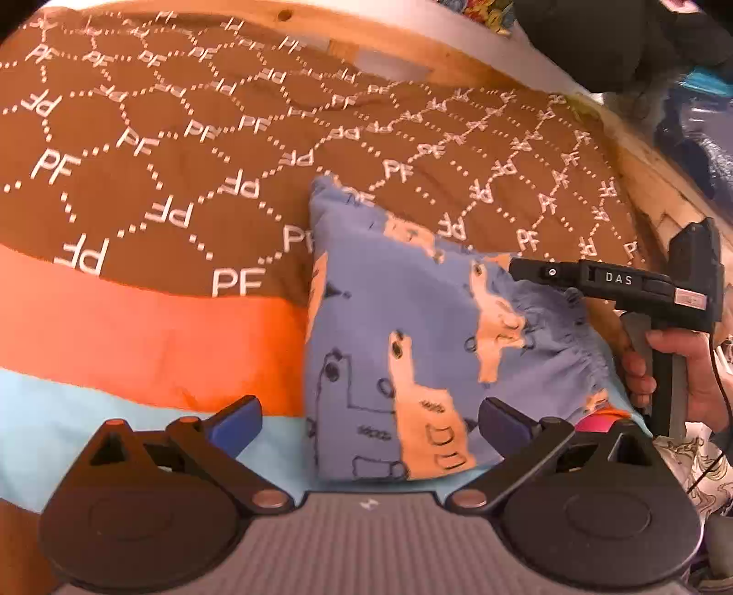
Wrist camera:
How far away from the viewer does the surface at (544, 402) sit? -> Roughly 7.5 inches from the viewpoint.
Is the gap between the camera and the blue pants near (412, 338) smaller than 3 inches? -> no
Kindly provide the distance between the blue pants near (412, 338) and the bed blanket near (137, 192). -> Close to 8.0 inches.
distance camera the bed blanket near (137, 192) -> The depth is 7.1 inches.
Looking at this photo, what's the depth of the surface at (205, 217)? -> Roughly 8.3 inches.
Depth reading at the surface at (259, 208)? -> I'd say 9.5 inches.
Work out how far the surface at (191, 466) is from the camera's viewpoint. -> 2.8 inches or so.
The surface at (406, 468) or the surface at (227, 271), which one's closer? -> The surface at (406, 468) is nearer.
